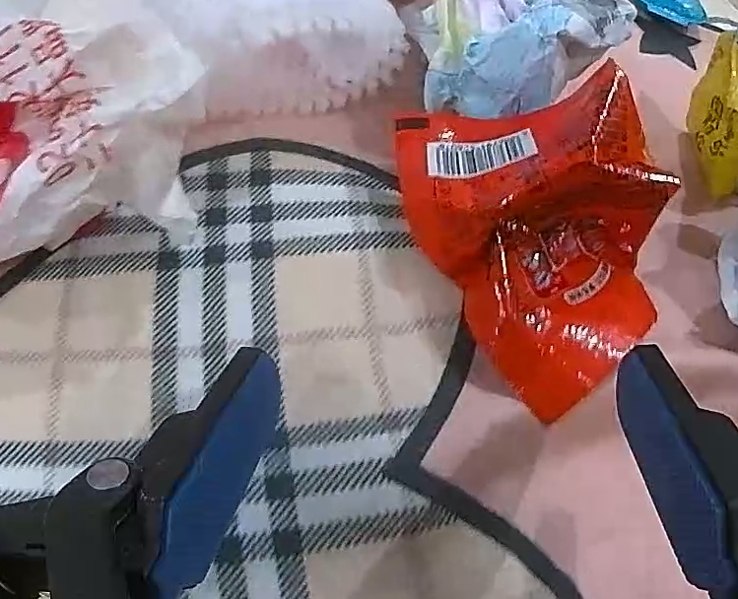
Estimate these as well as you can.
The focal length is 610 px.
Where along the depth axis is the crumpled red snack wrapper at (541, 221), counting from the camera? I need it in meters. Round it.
About 0.14 meters
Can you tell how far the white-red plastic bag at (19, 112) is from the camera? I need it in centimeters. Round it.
About 11 centimeters
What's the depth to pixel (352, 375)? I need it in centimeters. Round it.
About 14 centimeters
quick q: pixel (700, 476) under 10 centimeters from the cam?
Yes
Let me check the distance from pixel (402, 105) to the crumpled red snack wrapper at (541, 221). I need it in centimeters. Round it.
About 8 centimeters
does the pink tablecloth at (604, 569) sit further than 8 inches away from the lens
No
